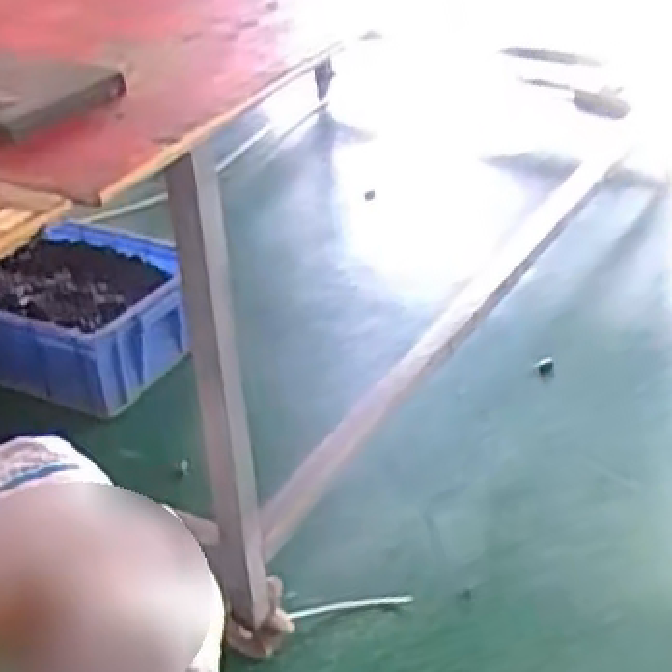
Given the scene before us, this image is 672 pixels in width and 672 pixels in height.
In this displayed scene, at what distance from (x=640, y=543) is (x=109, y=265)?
1.167m

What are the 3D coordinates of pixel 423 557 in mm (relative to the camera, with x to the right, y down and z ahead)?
(128, 321, 1697)

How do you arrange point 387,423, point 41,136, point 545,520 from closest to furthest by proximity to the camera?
point 41,136 → point 545,520 → point 387,423

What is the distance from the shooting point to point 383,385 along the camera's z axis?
187.9cm

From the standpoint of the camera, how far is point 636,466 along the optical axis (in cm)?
185.7

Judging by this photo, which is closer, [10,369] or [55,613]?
[55,613]

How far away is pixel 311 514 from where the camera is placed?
1.702 m

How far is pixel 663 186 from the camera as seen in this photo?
9.323ft

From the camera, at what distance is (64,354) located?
85.10 inches

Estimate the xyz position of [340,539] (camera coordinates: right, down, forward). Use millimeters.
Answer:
(7, 295, 1692)

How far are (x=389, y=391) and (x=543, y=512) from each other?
30.4cm

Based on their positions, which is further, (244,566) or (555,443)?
(555,443)

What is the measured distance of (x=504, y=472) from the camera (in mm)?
1844

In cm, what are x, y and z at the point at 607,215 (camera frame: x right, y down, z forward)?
(62.1, -27.2, 277.6)

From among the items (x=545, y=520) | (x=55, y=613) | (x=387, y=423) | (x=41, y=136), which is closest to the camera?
(x=41, y=136)

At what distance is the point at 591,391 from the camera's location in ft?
6.798

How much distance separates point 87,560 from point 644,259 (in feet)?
5.375

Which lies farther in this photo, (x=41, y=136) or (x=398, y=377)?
(x=398, y=377)

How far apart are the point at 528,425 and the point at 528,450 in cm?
6.6

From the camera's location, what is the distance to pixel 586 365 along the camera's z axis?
214.6 centimetres

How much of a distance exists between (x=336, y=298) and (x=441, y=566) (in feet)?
2.994

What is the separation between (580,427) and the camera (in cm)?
196.7

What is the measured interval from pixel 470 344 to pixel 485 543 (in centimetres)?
52.3
